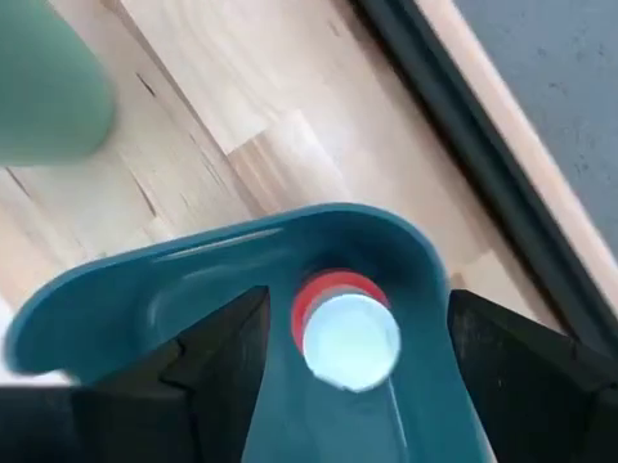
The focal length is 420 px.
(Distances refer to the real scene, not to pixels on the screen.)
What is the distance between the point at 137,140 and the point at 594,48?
1.214 m

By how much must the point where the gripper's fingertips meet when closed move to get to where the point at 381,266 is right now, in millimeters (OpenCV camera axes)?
(19, -3, 82)

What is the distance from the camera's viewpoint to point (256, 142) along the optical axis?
0.215 m

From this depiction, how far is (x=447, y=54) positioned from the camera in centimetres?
20.2

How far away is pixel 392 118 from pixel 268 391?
15.5 cm

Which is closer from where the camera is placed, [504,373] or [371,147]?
[504,373]

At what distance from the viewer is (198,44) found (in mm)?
213

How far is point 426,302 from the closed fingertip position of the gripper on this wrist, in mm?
52

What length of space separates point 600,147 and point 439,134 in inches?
41.57

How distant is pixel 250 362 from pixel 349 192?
14.2 cm

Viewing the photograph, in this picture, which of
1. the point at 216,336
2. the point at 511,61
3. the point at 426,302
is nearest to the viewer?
the point at 216,336

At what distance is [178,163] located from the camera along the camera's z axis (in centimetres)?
21.4

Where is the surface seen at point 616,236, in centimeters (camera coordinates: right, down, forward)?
(78.2, 1.2, 103.0)

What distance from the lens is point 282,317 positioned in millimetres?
213

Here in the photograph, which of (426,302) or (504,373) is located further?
(426,302)

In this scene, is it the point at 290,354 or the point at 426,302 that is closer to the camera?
the point at 426,302

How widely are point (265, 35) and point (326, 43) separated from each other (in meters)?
0.031

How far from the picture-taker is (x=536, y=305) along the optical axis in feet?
0.718

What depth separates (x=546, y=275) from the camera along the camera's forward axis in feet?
0.665

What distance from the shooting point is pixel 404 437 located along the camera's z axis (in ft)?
0.702

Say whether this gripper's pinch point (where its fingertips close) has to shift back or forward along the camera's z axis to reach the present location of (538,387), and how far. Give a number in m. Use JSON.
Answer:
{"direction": "back", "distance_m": 0.041}

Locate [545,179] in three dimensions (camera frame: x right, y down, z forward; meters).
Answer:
(0.120, -0.026, 0.208)

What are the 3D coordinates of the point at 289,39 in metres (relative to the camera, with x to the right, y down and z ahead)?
(-0.010, -0.099, 0.215)

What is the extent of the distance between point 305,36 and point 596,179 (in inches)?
42.81

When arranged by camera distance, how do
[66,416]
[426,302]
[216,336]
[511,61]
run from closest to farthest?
[66,416] < [216,336] < [426,302] < [511,61]

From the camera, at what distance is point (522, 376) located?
7.2 centimetres

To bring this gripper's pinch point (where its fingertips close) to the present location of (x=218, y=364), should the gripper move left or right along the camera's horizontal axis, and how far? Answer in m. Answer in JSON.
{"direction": "left", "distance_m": 0.029}
